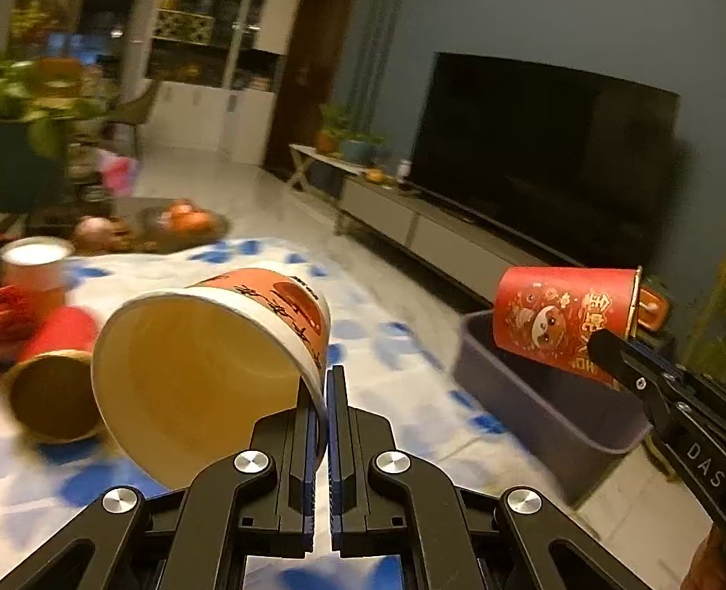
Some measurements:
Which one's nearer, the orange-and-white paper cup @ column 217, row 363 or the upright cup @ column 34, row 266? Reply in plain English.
The nearer one is the orange-and-white paper cup.
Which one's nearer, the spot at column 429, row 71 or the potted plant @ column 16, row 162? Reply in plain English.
The nearer one is the potted plant @ column 16, row 162.
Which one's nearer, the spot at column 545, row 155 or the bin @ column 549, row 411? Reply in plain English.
The nearer one is the bin @ column 549, row 411.
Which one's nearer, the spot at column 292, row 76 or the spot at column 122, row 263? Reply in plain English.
The nearer one is the spot at column 122, row 263.
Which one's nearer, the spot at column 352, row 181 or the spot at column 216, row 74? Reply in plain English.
The nearer one is the spot at column 352, row 181.
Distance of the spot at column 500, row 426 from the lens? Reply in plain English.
Estimated at 0.345 m.
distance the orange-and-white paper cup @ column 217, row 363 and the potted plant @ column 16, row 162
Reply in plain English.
It comes to 0.591 m.
